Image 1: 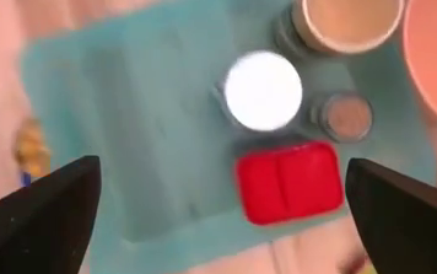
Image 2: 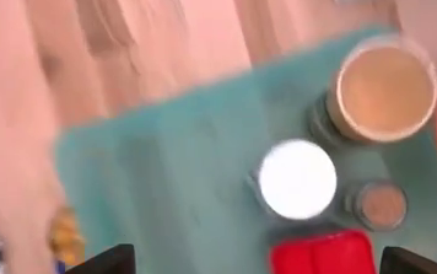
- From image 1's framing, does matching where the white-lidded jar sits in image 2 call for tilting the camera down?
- No
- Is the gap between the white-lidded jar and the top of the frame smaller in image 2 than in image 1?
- No
